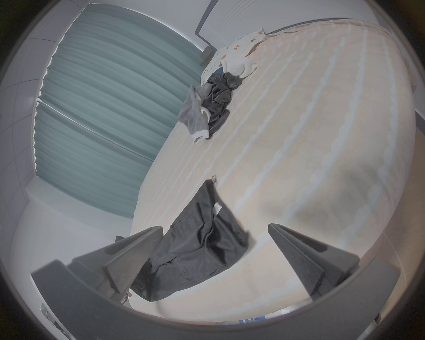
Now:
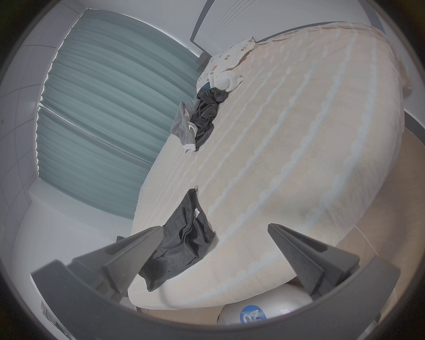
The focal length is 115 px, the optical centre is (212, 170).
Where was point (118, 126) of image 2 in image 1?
[118, 121]
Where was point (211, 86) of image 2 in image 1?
[224, 71]
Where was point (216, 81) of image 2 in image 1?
[230, 66]
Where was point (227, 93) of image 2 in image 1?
[241, 79]
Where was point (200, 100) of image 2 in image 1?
[212, 85]
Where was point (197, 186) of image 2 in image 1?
[214, 176]
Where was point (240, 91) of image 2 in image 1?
[257, 76]
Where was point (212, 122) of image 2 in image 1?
[227, 108]
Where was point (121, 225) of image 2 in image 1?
[121, 225]
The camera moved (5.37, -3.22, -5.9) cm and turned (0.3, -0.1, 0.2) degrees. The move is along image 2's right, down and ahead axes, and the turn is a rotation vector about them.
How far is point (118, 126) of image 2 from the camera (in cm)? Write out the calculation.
Same point in image 1: (118, 121)
Lens distortion: too large to triangulate
Depth by eye ≈ 128.4 cm
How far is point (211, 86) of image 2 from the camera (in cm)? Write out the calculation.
Same point in image 1: (224, 71)
Lens distortion: too large to triangulate
Depth by eye ≈ 44.4 cm
